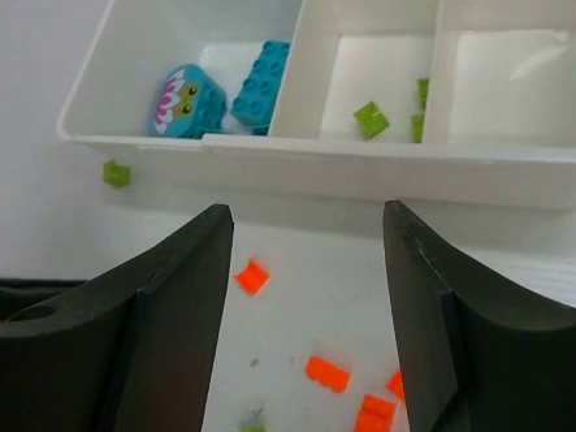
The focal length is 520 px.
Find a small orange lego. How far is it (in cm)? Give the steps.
Position in the image: (336, 378)
Endpoints: (307, 364), (348, 385)
Apparent size = sqrt((348 - 307)^2 + (385 - 364)^2) = 46 px
Physical size: about 2.5 cm
Depth = focal length * physical size / apparent size = 520 * 2.5 / 46 = 28.3 cm
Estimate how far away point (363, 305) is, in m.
0.298
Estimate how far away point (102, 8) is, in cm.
50.8
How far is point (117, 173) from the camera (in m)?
0.391
